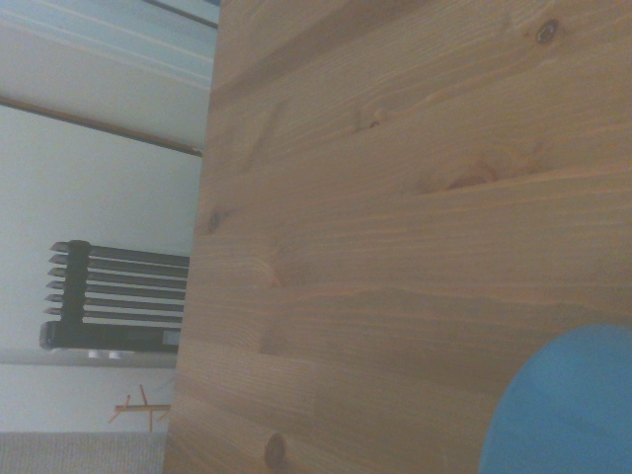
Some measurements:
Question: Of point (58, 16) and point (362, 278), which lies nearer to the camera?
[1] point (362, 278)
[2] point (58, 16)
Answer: 1

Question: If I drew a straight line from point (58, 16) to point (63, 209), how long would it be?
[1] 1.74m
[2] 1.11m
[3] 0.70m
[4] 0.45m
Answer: 3

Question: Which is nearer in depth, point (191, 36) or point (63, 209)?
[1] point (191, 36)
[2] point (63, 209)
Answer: 1

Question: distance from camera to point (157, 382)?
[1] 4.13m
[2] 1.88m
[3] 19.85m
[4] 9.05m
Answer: 2

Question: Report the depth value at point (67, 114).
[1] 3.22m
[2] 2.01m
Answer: 2

